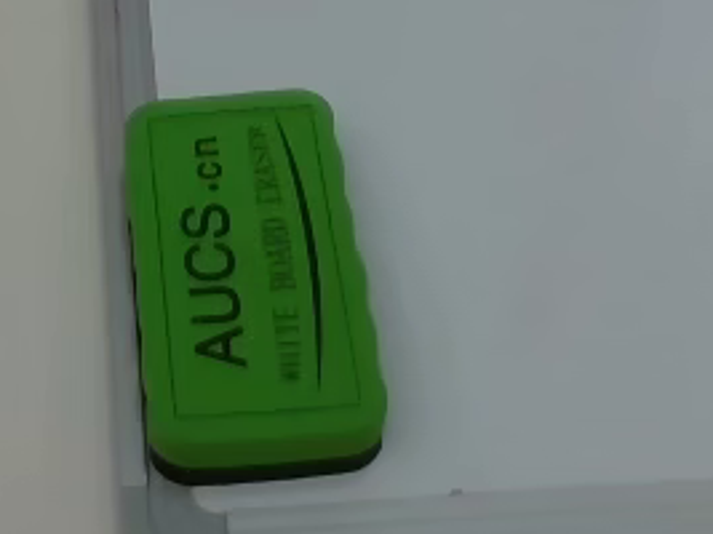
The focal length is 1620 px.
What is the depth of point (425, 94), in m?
0.48
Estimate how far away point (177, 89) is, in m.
0.48
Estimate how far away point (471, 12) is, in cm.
49.6
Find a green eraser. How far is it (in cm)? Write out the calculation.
Pixel: (263, 383)
Opposite edges: (137, 297), (363, 277)
Span in pixels = √((363 - 137)² + (297 - 277)²) = 227 px
True span ≈ 5.7 cm
Depth = focal length × true span / span in pixels = 1620 × 5.7 / 227 = 40.7 cm
